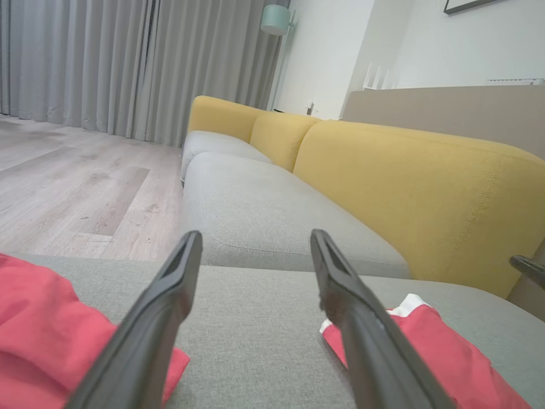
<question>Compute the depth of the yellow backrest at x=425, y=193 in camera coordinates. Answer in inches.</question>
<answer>31.0 inches.</answer>
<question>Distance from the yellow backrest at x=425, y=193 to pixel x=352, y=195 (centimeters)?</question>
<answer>32.4 centimeters.</answer>
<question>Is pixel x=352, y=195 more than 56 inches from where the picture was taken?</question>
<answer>No.</answer>
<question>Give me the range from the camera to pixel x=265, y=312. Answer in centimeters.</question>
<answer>30.9 centimeters.</answer>
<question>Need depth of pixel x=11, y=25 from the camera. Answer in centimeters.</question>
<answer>255.0 centimeters.</answer>
